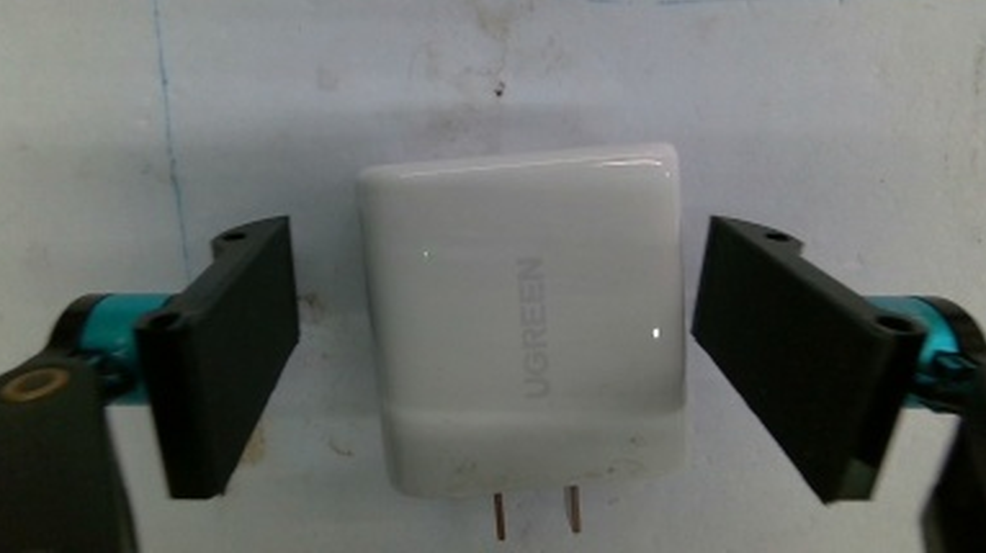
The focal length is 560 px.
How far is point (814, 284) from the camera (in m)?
0.067
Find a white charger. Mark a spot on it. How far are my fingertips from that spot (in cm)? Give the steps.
Where the fingertips would meet: at (495, 281), depth ~ 11.4 cm
White charger: at (526, 322), depth ~ 7.8 cm
Forward = object depth - fingertip depth = 7.8 - 11.4 = -3.6 cm
Right of the fingertips ~ 0.1 cm
Down from the fingertips ~ 0.3 cm
Straight-line distance = sqrt(forward**2 + right**2 + down**2) = sqrt((-3.6)**2 + 0.1**2 + 0.3**2) = 3.6 cm
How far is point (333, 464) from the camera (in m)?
0.110
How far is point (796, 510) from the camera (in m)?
0.112
